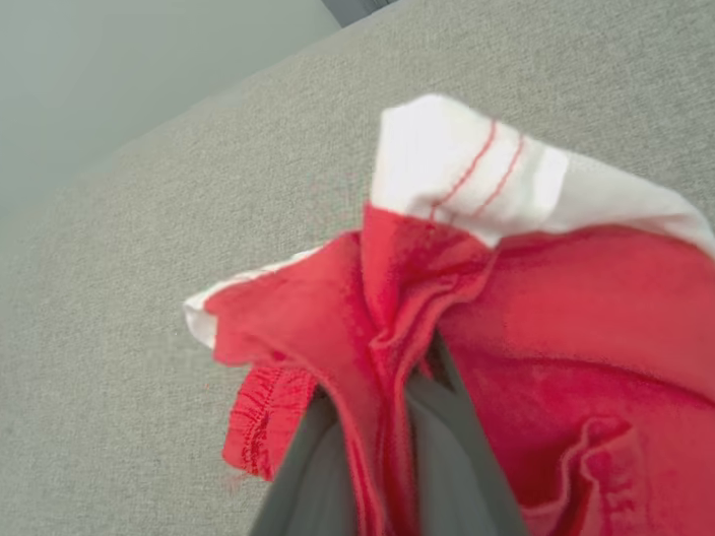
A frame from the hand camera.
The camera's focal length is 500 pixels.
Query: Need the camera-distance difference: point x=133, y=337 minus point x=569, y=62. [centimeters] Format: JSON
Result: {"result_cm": 9.3}
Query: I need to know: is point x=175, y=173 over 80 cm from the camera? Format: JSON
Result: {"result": false}
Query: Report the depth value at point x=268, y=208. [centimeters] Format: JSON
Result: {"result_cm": 29.0}
